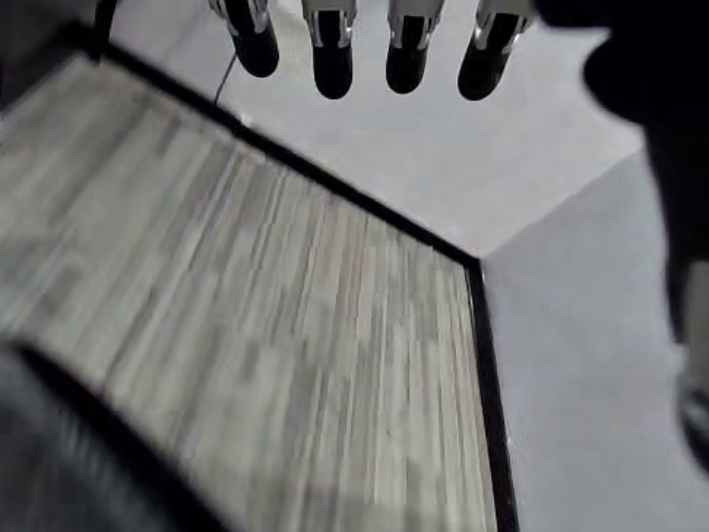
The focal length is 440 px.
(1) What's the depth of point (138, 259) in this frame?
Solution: 78.3cm
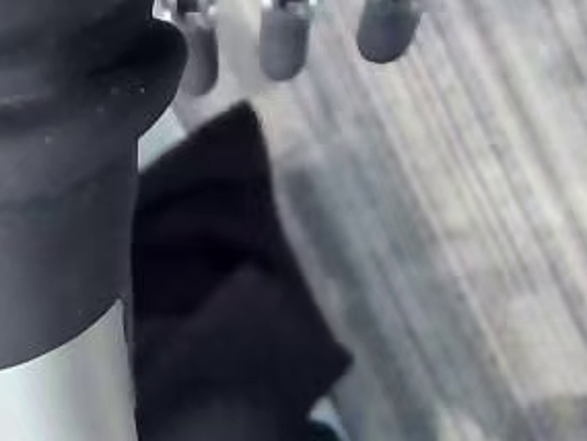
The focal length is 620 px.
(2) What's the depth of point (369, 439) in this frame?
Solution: 53.9cm
